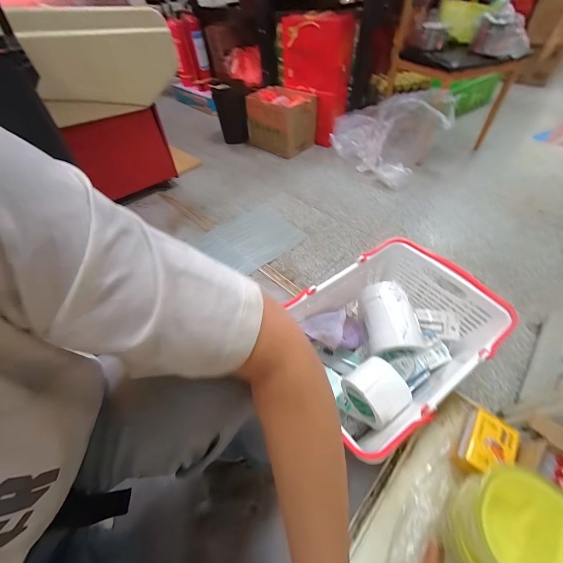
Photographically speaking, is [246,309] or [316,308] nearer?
[246,309]

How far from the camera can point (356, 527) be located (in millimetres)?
414

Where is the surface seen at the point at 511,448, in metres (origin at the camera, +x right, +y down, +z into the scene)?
(0.361, 0.263, 0.403)

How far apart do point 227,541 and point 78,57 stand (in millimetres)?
1467

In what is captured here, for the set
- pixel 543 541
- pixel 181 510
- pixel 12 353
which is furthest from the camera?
pixel 181 510

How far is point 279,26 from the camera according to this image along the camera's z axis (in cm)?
133.3

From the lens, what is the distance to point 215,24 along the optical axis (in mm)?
1588

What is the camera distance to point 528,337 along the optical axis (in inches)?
29.17

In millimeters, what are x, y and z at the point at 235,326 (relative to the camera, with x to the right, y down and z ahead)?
(-33, 32, 182)

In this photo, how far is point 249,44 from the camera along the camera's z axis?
1.601 metres

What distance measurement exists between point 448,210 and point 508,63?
0.607m

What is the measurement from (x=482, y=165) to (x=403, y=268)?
3.411ft

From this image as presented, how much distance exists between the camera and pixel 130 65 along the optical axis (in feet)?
3.040

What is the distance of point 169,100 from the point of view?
2045 mm

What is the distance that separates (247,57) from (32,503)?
222.5cm

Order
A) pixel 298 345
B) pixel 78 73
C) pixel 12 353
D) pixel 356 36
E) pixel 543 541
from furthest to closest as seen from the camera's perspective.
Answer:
pixel 356 36 → pixel 78 73 → pixel 543 541 → pixel 298 345 → pixel 12 353

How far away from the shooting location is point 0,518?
14.8 cm

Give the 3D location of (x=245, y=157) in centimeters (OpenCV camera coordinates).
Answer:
(-20.2, -70.0, 144.5)

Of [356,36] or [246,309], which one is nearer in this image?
[246,309]

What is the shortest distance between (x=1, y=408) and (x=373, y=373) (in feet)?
1.697

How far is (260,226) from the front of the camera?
1.108m

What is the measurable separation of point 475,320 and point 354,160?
42.79 inches

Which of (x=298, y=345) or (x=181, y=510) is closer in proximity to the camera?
(x=298, y=345)
